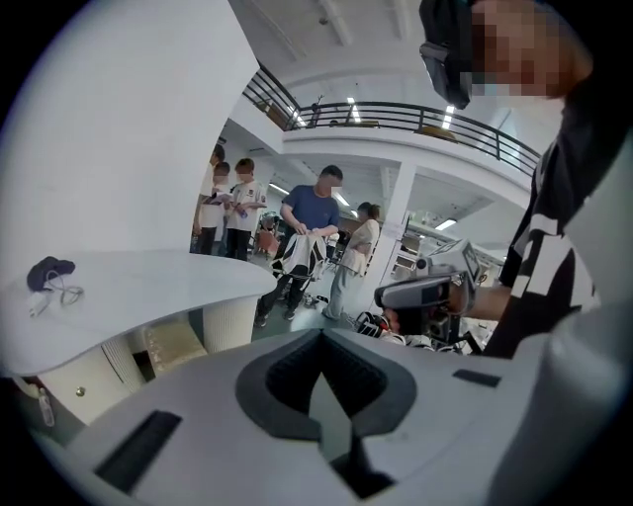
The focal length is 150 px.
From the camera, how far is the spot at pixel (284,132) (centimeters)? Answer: 248.5 centimeters
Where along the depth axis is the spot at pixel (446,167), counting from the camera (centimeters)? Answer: 142.0 centimeters
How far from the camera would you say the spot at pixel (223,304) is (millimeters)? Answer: 587 millimeters
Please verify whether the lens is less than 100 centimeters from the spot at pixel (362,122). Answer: no
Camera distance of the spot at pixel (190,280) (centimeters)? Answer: 46.6 centimeters
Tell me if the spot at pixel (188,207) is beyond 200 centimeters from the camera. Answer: no
